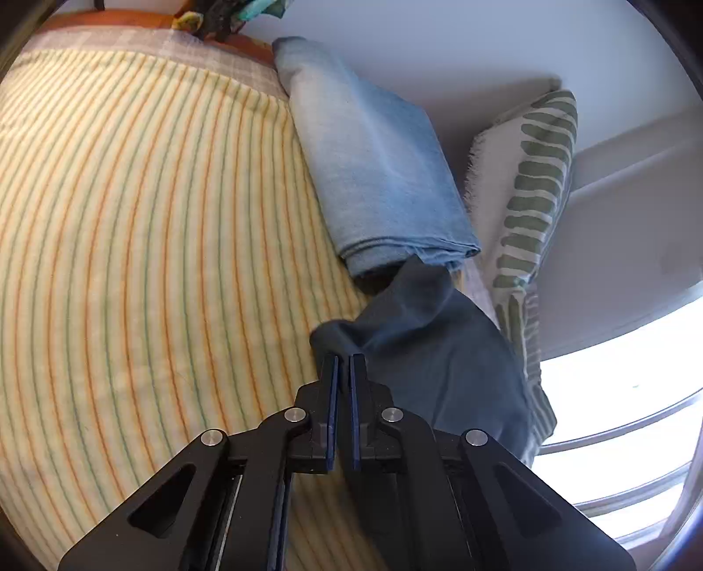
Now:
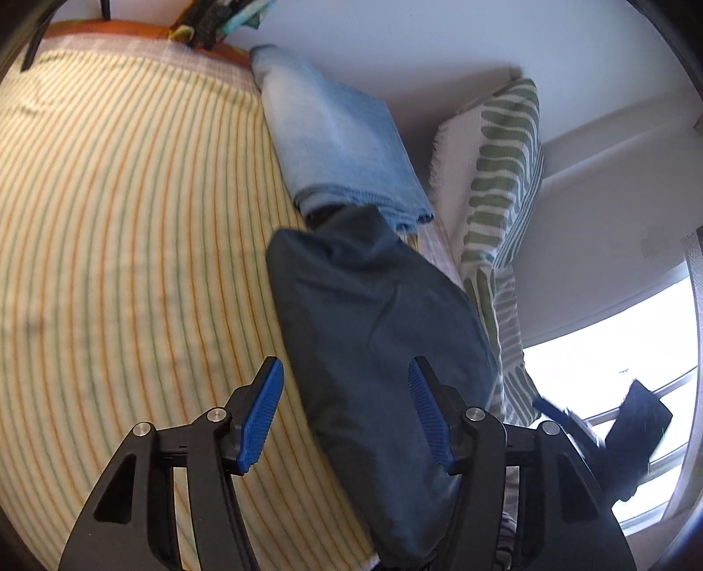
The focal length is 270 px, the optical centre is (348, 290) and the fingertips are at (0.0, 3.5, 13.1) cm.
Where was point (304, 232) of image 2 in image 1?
[356, 307]
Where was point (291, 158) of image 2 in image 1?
[336, 195]
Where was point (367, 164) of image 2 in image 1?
[418, 193]
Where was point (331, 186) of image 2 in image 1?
[389, 237]
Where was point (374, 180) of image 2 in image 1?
[426, 215]
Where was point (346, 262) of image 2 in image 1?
[405, 337]
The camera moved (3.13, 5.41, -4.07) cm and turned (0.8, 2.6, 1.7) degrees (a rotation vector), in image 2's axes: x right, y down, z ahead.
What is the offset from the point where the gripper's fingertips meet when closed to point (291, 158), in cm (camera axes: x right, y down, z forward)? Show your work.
Match in image 1: (336, 195)
Lens distortion: too large to triangulate
Estimated depth ≈ 20.7 cm
Right of the camera ≈ -4.8 cm
Down from the camera ≈ -11.2 cm
Offset = (right, down, depth) - fingertips = (-4.8, -11.2, 20.7) - (0.0, 3.5, 13.1) = (-4.8, -14.7, 7.6) cm
Between the fingers? no
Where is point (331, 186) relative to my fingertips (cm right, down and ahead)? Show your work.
Match in image 1: (389, 237)
Lens distortion: too large to triangulate
Estimated depth ≈ 21.4 cm
Right of the camera ≈ -1.4 cm
Down from the camera ≈ -8.7 cm
Offset = (right, down, depth) - fingertips = (-1.4, -8.7, 21.4) - (0.0, 3.5, 13.1) = (-1.4, -12.2, 8.3) cm
Between the fingers? no
